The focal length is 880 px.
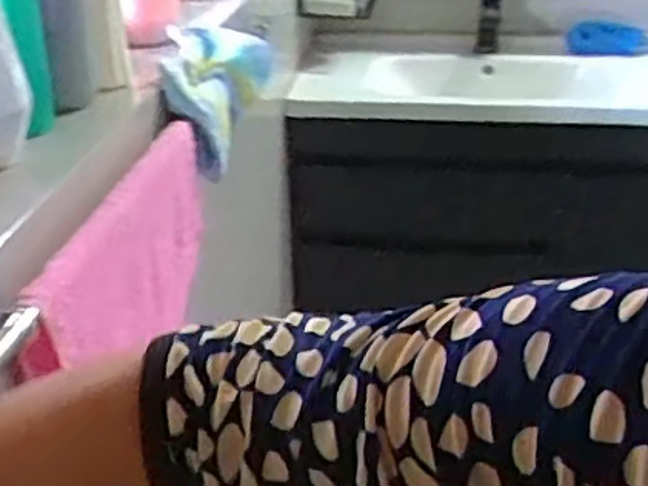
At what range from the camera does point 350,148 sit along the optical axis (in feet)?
5.424

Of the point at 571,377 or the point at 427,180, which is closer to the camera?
the point at 571,377

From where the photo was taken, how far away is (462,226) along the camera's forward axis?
169.1 centimetres

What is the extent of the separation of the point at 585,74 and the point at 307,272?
75.2 cm

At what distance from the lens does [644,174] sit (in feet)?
5.406

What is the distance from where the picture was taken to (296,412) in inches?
12.97

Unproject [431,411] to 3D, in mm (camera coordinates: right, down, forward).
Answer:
(35, 54, 283)

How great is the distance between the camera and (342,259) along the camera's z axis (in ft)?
5.624

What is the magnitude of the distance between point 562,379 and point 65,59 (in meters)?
0.655

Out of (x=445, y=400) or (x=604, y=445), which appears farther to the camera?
(x=445, y=400)

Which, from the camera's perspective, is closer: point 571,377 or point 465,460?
point 571,377

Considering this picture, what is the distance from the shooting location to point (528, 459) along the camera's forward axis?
253 mm

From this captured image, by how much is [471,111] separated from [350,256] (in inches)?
14.31

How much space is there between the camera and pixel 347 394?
31.6cm

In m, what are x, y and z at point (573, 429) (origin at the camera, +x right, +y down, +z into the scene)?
(0.068, 0.051, 0.239)

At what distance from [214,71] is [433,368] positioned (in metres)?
0.788

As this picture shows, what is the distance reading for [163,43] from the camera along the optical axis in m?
1.045

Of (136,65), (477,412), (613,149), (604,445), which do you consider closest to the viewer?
(604,445)

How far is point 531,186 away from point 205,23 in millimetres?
703

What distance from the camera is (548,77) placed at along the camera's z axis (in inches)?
74.06

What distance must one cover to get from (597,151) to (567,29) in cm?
47.4

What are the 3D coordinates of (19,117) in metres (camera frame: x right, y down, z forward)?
(-0.242, -0.100, 0.698)

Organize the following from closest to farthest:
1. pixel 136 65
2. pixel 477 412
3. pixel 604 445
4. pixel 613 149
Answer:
pixel 604 445 < pixel 477 412 < pixel 136 65 < pixel 613 149
